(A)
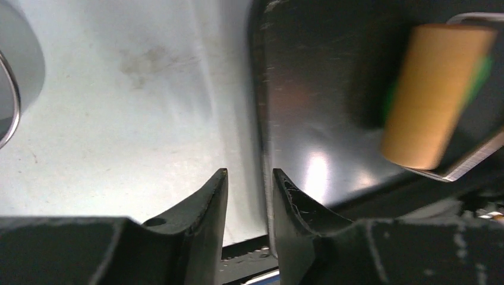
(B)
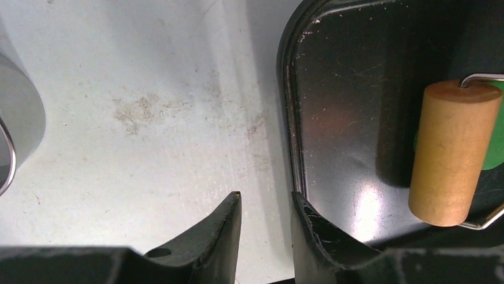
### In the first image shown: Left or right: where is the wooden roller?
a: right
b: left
a: right

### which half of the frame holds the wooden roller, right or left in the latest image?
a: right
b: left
a: right

